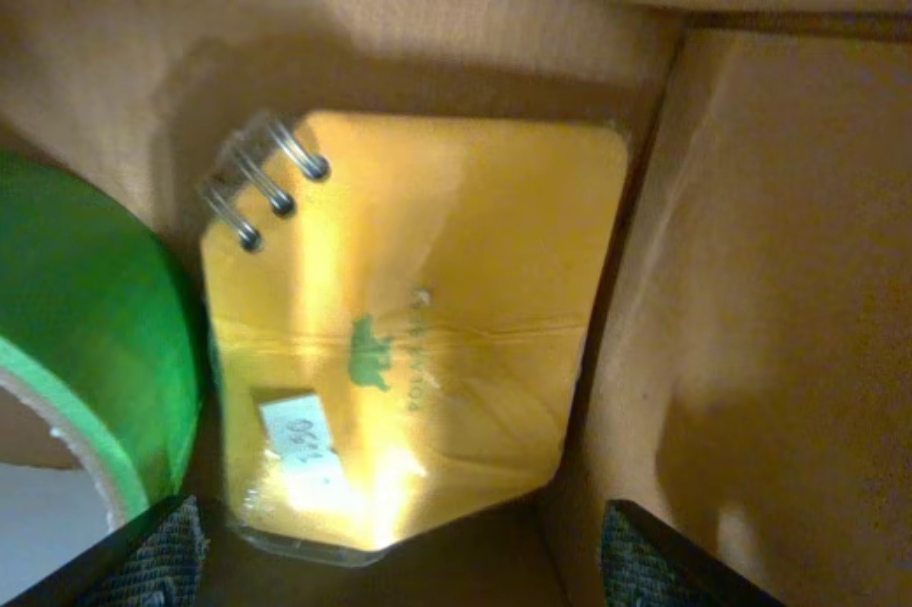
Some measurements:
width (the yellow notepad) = 7.4 cm.
